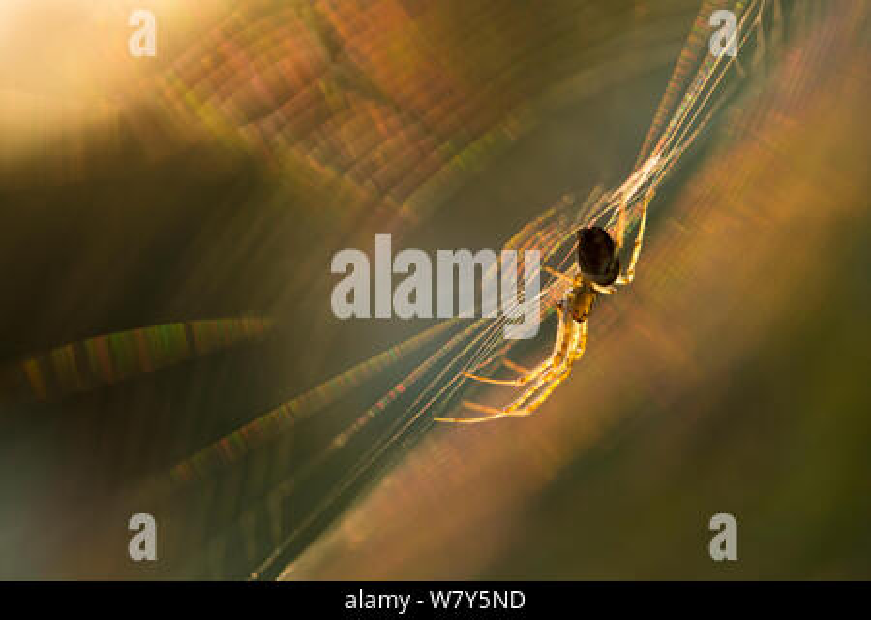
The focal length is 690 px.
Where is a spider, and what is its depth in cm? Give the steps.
Position in the image: (570, 320)
Endpoints: (488, 421), (651, 190)
Size in pixels = √((651 − 488)² + (421 − 190)²) = 283 px
Physical size ≈ 1.7 cm
Depth = focal length × physical size ÷ size in pixels = 690 × 1.7 ÷ 283 = 4.1 cm
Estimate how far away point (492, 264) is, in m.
0.038
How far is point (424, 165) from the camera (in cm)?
3.6
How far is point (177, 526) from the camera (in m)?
0.036
